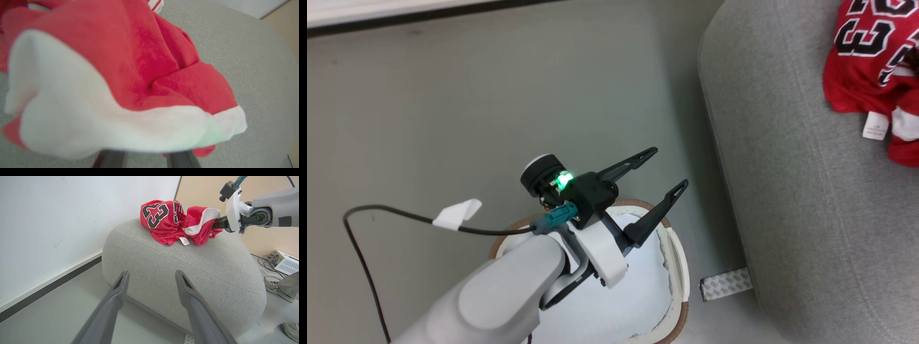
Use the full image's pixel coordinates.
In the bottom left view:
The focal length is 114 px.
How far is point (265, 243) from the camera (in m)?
1.251
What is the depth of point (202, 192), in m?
1.276
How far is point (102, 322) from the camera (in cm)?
6.2
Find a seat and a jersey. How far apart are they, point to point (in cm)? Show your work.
Seat: at (186, 269), depth ≈ 31.5 cm
Jersey: at (158, 220), depth ≈ 32.3 cm
Offset in the image plane ≈ 15.9 cm
Depth offset = 32.3 − 31.5 = 0.8 cm
Distance = √(offset in the image plane² + depth offset²) = √(15.9² + 0.8²) = 15.9 cm
